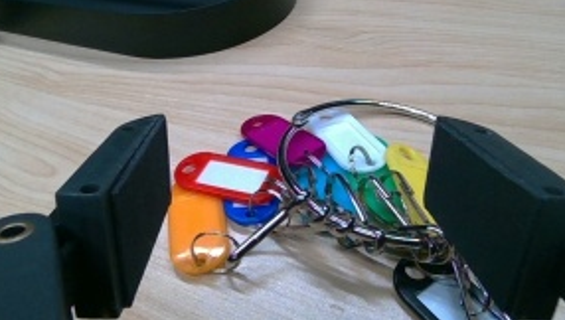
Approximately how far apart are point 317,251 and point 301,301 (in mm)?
19

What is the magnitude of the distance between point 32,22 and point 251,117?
18.1 centimetres

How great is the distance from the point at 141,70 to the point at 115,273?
0.199 metres

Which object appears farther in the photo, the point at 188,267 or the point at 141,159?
the point at 188,267

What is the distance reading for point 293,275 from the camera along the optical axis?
15.0 cm

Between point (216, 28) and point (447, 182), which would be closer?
point (447, 182)

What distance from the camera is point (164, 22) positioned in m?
0.236

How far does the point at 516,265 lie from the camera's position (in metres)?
0.073

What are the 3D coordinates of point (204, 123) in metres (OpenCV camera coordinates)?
(-0.039, -0.018, 0.209)

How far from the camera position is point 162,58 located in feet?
0.832

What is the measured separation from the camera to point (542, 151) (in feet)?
0.598

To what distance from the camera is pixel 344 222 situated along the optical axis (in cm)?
13.6

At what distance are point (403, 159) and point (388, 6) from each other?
0.493 ft

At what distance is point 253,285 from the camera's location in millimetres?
148

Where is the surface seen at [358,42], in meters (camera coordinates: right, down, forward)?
(0.045, -0.070, 0.251)

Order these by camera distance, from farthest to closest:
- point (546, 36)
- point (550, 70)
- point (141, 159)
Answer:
1. point (546, 36)
2. point (550, 70)
3. point (141, 159)

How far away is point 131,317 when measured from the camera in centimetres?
14.3

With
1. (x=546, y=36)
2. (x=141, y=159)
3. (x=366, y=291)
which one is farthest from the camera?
(x=546, y=36)

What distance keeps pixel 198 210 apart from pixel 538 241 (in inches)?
4.71

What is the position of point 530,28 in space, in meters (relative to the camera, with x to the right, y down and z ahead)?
(0.143, -0.076, 0.249)

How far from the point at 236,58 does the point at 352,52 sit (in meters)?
0.067

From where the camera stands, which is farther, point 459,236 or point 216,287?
point 216,287

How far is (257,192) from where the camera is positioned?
165 millimetres
